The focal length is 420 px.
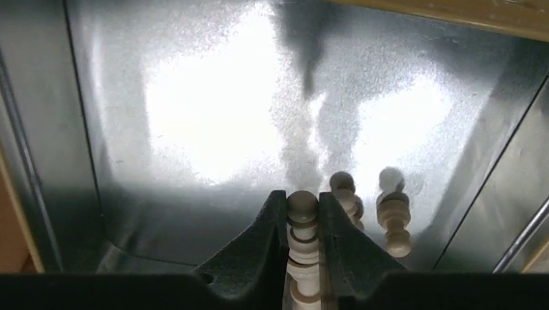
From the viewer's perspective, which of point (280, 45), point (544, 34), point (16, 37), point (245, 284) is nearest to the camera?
point (245, 284)

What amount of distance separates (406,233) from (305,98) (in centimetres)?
7.7

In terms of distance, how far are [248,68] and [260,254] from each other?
96 mm

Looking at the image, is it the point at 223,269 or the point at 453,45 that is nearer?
the point at 223,269

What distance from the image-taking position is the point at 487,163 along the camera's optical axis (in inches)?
7.14

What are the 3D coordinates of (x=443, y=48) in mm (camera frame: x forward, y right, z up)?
(152, 63, 40)

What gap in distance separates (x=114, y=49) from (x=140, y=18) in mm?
18

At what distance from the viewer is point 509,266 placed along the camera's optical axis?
0.506 feet

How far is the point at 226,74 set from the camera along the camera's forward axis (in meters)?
0.170

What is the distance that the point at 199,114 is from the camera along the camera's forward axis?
18.3 cm

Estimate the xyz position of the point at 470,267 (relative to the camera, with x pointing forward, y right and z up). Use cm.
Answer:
(19.7, 9.6, -5.5)

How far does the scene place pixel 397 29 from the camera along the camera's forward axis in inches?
5.90

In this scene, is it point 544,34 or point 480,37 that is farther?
point 480,37

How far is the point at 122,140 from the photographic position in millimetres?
196

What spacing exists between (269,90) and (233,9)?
3.5 cm

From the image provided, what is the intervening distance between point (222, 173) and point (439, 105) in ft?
0.336

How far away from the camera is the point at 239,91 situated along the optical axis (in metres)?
0.174

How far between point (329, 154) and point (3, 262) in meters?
0.167

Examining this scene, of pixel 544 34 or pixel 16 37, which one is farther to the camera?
pixel 16 37

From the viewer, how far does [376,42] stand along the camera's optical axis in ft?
0.506

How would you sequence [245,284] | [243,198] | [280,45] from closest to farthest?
[245,284]
[280,45]
[243,198]

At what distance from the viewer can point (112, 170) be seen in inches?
8.16

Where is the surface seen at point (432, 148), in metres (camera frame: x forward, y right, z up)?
(0.180, 0.070, 0.003)
